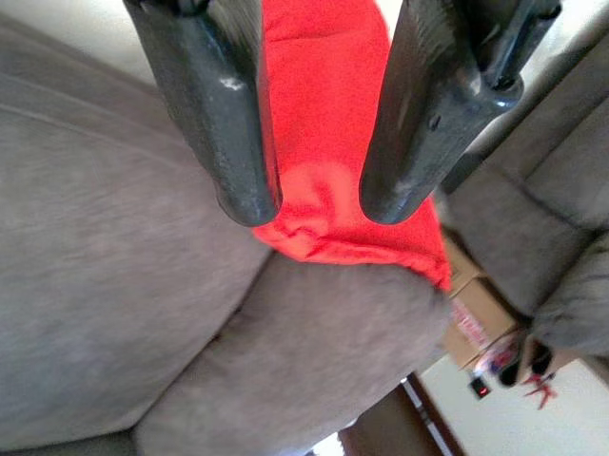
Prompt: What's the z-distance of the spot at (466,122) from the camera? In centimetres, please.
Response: The spot at (466,122) sits about 6.1cm away.

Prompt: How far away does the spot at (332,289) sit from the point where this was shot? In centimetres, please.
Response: Its depth is about 45.0cm.

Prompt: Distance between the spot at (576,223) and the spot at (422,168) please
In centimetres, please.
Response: I get 100.3cm.

